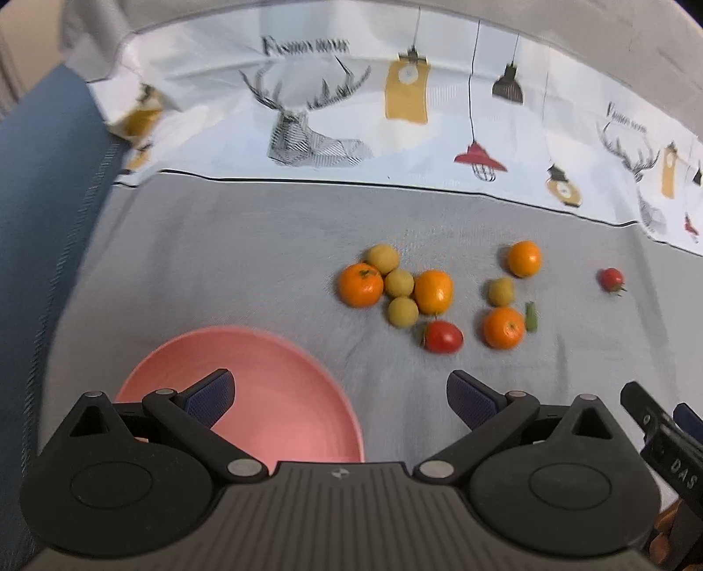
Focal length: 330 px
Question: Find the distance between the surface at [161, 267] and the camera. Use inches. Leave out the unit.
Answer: 11.2

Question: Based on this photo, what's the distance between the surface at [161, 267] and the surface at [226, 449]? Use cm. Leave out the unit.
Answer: 27.2

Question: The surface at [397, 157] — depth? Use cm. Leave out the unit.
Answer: 37.4

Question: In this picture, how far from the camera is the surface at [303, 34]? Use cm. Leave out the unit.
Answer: 32.8

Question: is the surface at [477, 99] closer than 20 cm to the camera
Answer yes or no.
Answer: No

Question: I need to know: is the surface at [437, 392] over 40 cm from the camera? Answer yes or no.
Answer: No

